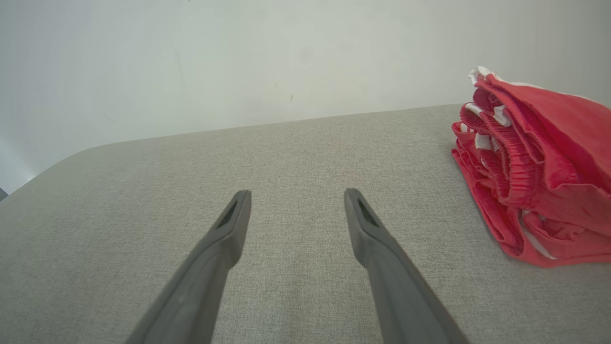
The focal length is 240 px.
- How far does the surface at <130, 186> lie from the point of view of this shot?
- 334 mm.
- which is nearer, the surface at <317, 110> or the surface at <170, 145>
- The surface at <170, 145>.
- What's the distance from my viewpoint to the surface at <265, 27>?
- 509 mm.
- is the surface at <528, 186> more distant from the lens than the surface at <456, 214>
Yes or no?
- No.
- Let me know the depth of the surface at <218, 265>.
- 74 mm.
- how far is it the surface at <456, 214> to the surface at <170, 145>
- 468 mm.
